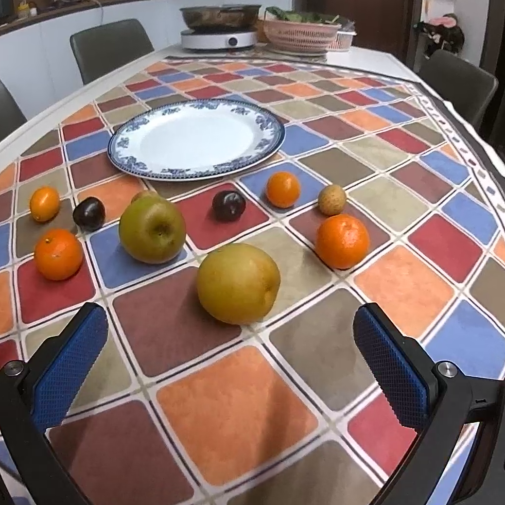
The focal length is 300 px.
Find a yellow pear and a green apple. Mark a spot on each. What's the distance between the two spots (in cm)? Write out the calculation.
Yellow pear: at (237, 283), depth ≈ 15.7 cm
Green apple: at (153, 232), depth ≈ 19.5 cm
Offset across the image ≈ 6.0 cm
Depth offset = 19.5 - 15.7 = 3.8 cm
Straight-line distance = sqrt(offset across the image^2 + depth offset^2) = sqrt(6.0^2 + 3.8^2) = 7.1 cm
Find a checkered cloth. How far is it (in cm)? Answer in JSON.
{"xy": [235, 411], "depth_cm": 13.7}
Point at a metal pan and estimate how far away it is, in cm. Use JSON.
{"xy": [219, 24], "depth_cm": 74.3}
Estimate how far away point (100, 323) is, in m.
0.103
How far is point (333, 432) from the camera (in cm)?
12.3
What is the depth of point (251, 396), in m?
0.144
